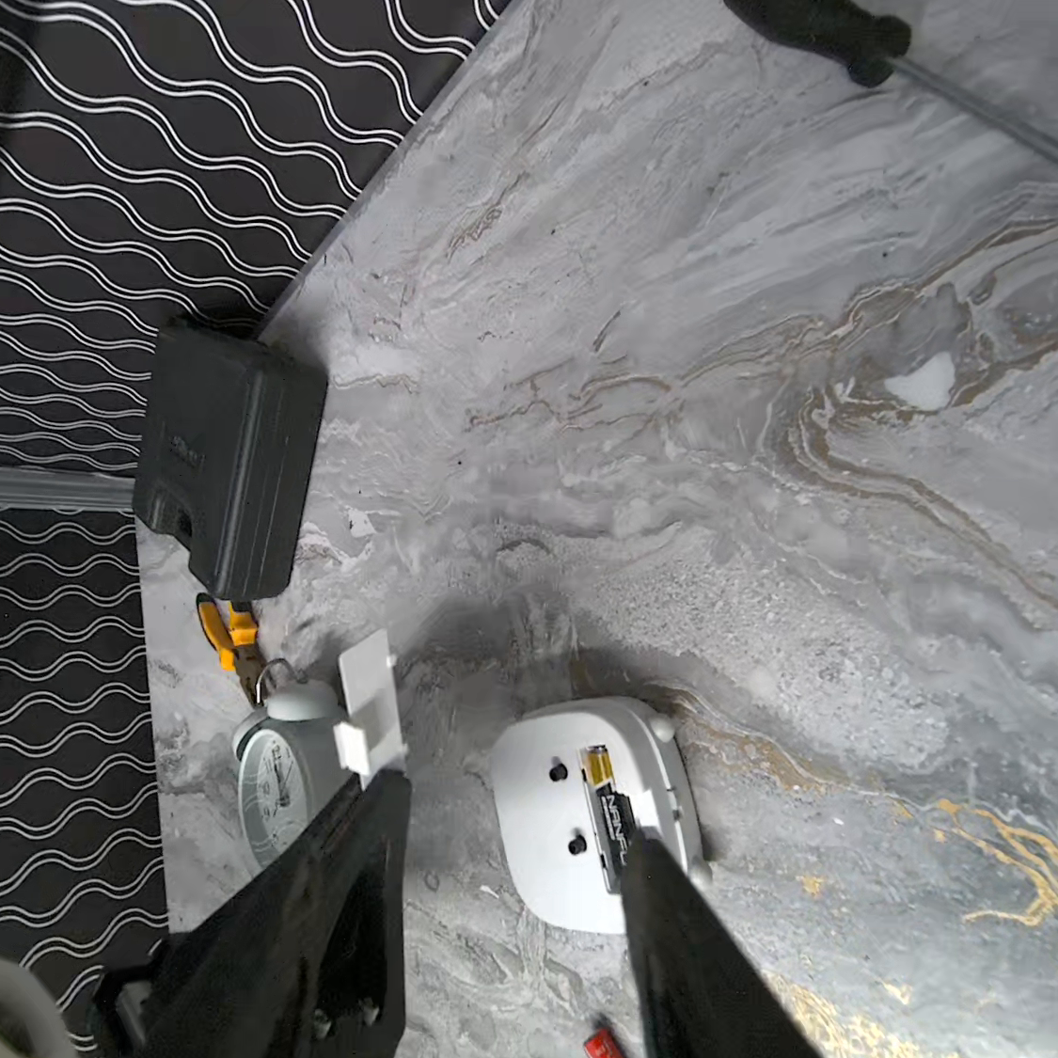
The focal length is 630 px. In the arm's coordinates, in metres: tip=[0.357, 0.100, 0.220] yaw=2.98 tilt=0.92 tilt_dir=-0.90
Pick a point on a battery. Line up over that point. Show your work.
Battery: at (609, 808)
Spot straight below the gripper: (858, 705)
Offset right in the picture: about -0.091 m
Offset up in the picture: about -0.048 m
Picture right, in the arm's axes = (cos(yaw), sin(yaw)) = (cos(2.98), sin(2.98)) = (-0.987, 0.161)
Picture up, in the arm's axes = (-sin(yaw), cos(yaw)) = (-0.161, -0.987)
Move = offset right * picture right + offset up * picture up = -0.091 * (-0.987, 0.161) + (-0.048) * (-0.161, -0.987) = (0.098, 0.033) m
Target = tip + move = (0.357, 0.100) + (0.098, 0.033) = (0.455, 0.133) m
Distance to move = sqrt(0.098^2 + 0.033^2) = 0.103 m
Lined up before moving (within 0.02 m)? 0.103 >= 0.02, so no
